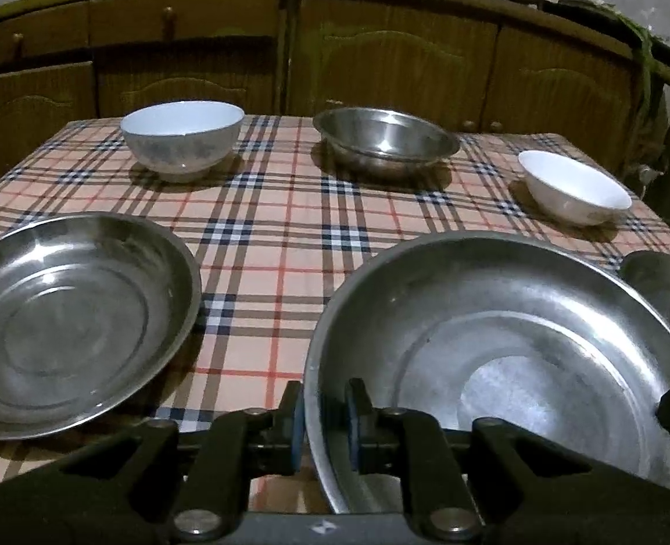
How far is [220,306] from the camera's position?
0.281 m

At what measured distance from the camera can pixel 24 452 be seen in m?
0.168

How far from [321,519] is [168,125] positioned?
45.8cm

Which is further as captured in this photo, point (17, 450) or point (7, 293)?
point (7, 293)

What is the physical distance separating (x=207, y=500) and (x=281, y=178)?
1.330ft

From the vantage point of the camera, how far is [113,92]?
718mm

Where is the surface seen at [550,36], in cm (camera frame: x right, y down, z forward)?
(40.5, -44.9, 65.8)

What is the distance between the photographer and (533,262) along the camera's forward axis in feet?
0.747

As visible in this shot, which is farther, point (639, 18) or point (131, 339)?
point (639, 18)

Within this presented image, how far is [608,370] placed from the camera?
19.9 cm

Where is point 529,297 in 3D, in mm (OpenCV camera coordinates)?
(109, 13, 227)

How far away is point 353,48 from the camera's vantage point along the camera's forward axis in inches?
27.30

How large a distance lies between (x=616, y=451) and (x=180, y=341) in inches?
9.10

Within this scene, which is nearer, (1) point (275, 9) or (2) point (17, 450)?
(2) point (17, 450)

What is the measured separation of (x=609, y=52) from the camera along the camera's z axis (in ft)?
2.159

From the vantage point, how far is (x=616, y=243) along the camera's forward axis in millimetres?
428

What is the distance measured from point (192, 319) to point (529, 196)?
43.3 centimetres

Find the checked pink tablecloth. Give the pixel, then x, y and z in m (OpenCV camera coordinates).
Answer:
[271, 222], at (-0.055, -0.043, 0.370)
